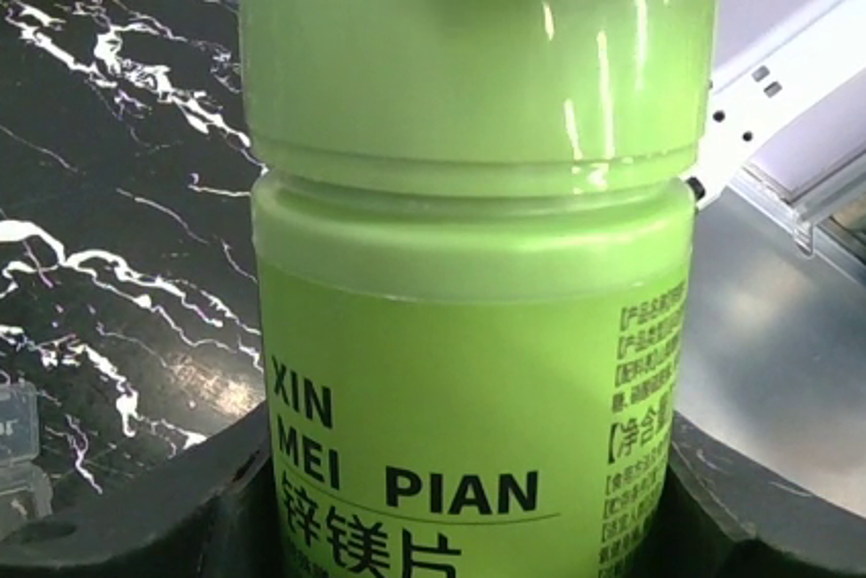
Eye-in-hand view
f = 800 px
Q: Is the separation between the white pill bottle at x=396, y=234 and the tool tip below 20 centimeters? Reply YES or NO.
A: not in this picture
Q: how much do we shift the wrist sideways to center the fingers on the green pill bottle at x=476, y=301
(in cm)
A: right: 0.2
